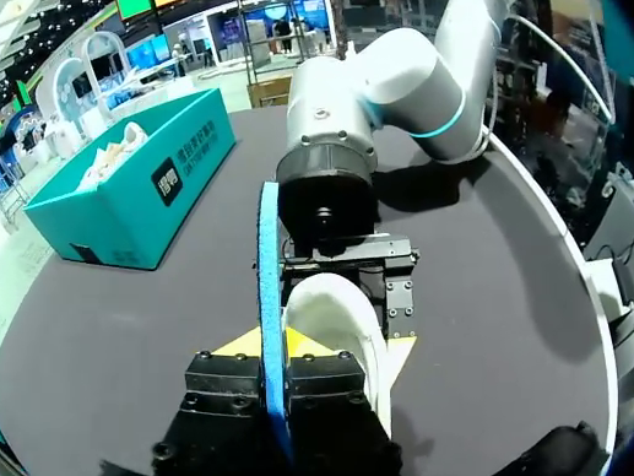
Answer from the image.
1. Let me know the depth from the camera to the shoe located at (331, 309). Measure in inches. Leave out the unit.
4.9
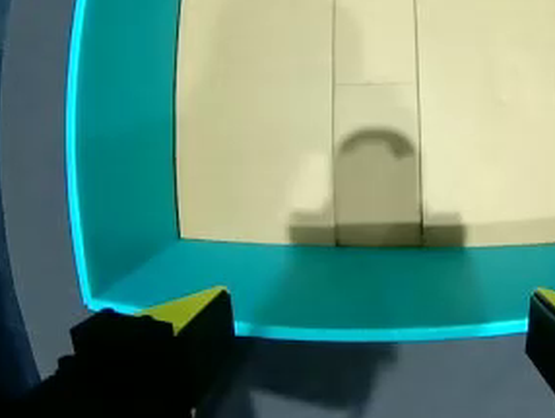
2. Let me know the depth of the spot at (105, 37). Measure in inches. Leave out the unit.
9.8
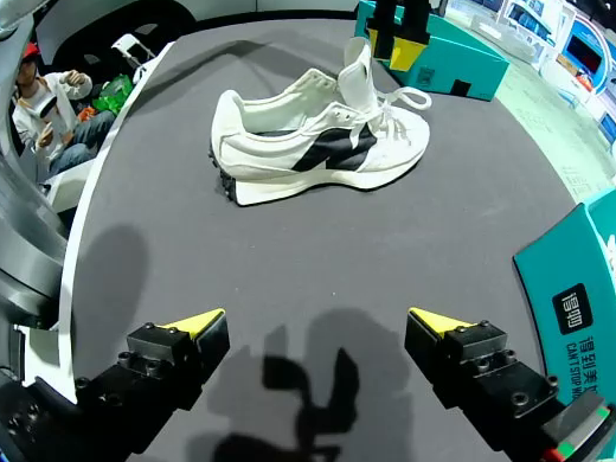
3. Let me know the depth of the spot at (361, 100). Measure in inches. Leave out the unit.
8.7
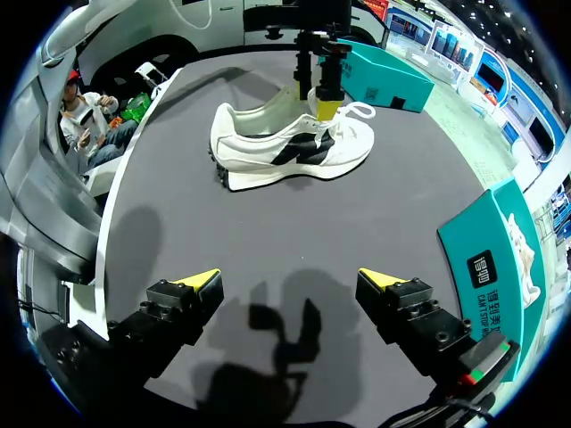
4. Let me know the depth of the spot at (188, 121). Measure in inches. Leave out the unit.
15.4
